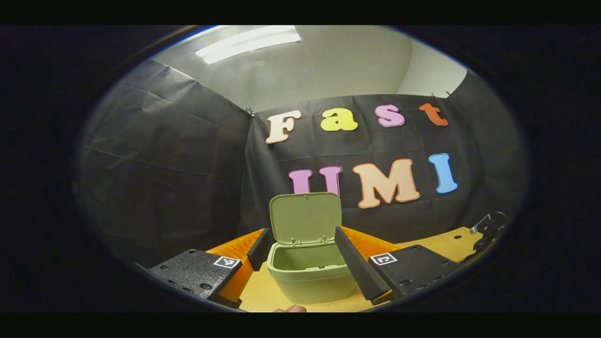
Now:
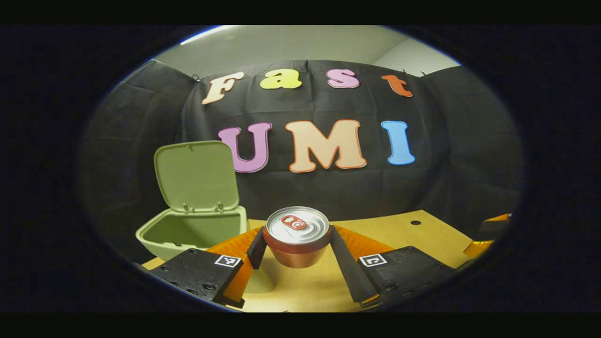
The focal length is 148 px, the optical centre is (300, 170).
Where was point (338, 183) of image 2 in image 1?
[397, 214]
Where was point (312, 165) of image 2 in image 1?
[377, 201]
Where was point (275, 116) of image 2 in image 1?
[342, 159]
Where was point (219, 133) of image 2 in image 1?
[290, 174]
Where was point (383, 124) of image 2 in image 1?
[430, 158]
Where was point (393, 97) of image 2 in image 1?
[433, 129]
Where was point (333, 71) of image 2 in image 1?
[380, 108]
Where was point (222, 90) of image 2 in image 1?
[284, 130]
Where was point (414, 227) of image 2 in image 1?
[456, 241]
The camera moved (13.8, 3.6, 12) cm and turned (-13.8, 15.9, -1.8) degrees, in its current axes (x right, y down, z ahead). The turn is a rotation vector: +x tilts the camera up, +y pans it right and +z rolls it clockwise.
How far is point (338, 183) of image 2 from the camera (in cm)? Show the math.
Same point in image 1: (397, 214)
Lens distortion: too large to triangulate
Depth ≈ 67.8 cm
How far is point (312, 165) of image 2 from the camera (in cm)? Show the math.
Same point in image 1: (377, 201)
Lens distortion: too large to triangulate
Depth ≈ 66.6 cm
